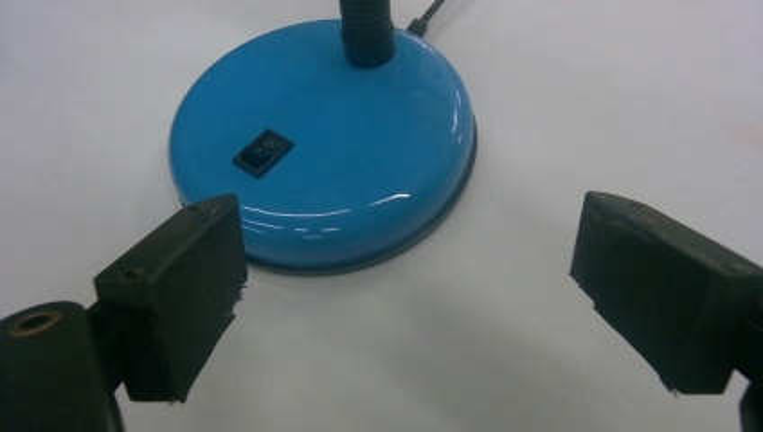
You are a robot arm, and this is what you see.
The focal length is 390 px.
For a two-finger grasp, how wide is the small black rocker switch @ column 265, row 152 (centimeters)? Don't use digits.
Answer: Two centimetres.
